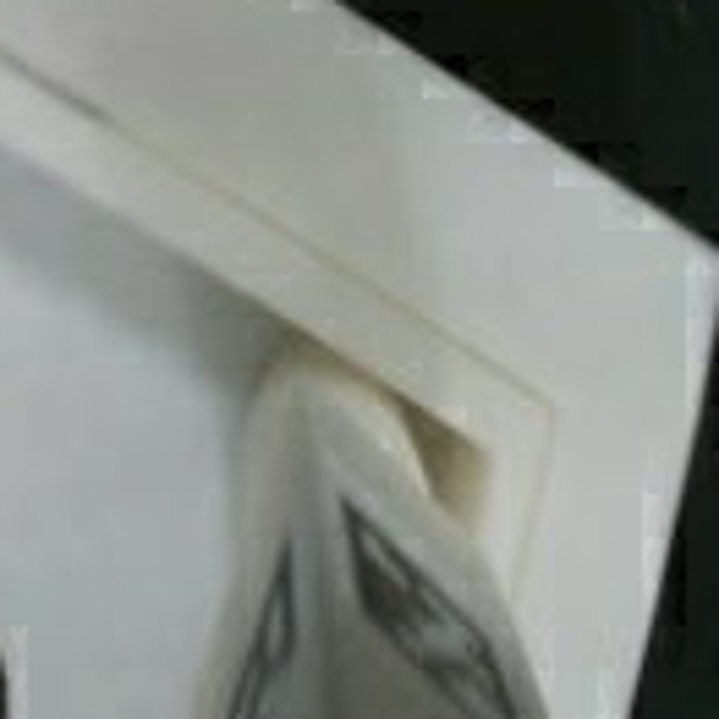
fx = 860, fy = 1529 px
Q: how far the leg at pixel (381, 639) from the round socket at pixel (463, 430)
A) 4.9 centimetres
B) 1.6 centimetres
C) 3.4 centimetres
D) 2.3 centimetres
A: A) 4.9 centimetres
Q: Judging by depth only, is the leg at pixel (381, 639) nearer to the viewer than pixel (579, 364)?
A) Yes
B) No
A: A) Yes
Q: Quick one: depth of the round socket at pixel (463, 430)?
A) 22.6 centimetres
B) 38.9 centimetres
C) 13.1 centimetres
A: C) 13.1 centimetres
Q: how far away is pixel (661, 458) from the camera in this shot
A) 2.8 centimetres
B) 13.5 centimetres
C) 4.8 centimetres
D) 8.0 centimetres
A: B) 13.5 centimetres
